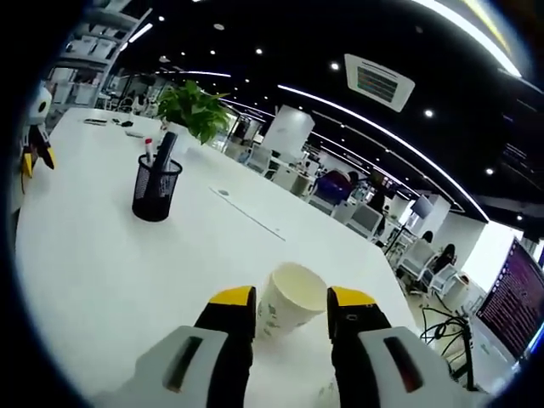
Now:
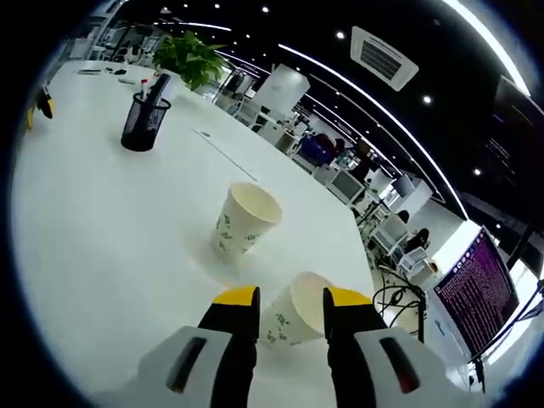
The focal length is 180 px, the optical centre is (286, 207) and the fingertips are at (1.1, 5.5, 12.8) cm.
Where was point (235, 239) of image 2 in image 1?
[282, 328]
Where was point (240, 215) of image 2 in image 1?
[286, 307]
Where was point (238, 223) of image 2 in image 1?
[284, 313]
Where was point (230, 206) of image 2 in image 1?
[274, 295]
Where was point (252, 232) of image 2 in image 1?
[299, 321]
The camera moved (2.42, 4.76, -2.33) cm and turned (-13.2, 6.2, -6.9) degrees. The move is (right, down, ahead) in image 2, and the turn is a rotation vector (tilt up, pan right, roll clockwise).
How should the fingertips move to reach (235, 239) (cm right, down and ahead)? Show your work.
Match in image 1: (282, 328)
Lens distortion: too large to triangulate
Estimated depth ≈ 20.7 cm
Right of the camera ≈ -6.1 cm
Down from the camera ≈ 3.7 cm
Offset = (right, down, depth) - fingertips = (-6.1, 3.7, 20.7) - (1.1, 5.5, 12.8) = (-7.2, -1.8, 7.9) cm
Is that point where the fingertips would close? no
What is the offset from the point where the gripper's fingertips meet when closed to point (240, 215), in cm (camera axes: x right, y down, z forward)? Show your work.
Match in image 1: (286, 307)
Lens distortion: too large to triangulate
Estimated depth ≈ 18.9 cm
Right of the camera = (x - centre x) · depth / focal length = (240 - 286) · 18.9 / 180 = -4.8 cm
Down from the camera = (y - centre y) · depth / focal length = (215 - 207) · 18.9 / 180 = 0.8 cm
Offset = (right, down, depth) - fingertips = (-4.8, 0.8, 18.9) - (1.1, 5.5, 12.8) = (-5.9, -4.7, 6.1) cm
Is that point where the fingertips would close? no
